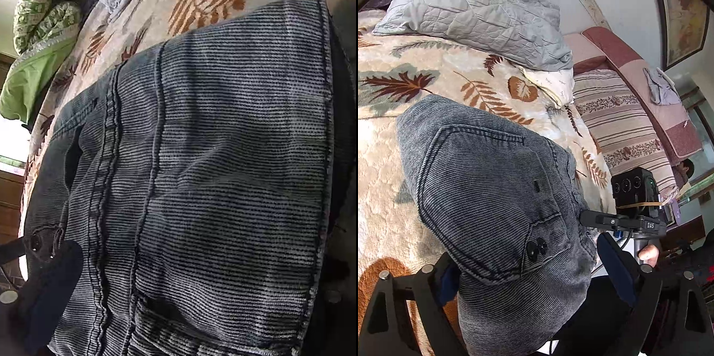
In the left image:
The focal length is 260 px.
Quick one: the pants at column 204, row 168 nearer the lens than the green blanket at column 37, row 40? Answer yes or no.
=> Yes.
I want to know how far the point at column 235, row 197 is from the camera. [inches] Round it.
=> It's about 3 inches away.
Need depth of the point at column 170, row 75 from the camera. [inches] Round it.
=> Roughly 4 inches from the viewpoint.
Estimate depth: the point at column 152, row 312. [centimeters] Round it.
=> Roughly 9 centimeters.
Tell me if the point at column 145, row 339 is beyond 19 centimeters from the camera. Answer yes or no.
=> No.
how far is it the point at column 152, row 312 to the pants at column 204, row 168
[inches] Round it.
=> Roughly 2 inches.
